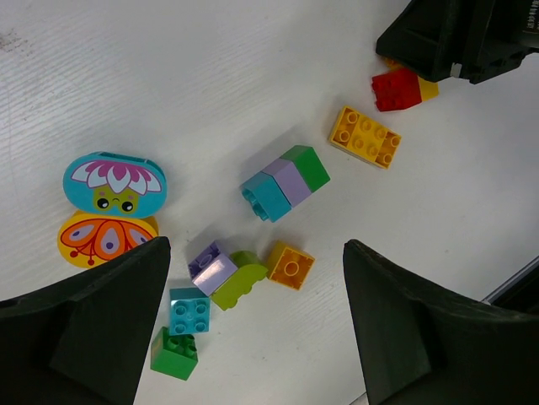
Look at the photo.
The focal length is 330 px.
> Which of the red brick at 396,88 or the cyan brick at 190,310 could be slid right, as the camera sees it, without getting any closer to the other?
The red brick.
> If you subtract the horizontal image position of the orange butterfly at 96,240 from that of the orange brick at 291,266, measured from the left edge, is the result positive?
Yes.
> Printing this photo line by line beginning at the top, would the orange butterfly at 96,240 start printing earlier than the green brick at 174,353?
Yes.
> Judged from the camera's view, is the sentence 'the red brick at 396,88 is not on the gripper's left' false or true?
True.
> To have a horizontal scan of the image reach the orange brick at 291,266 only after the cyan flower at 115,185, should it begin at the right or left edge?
Left.
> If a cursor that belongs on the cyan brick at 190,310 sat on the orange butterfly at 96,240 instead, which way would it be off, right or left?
Left.
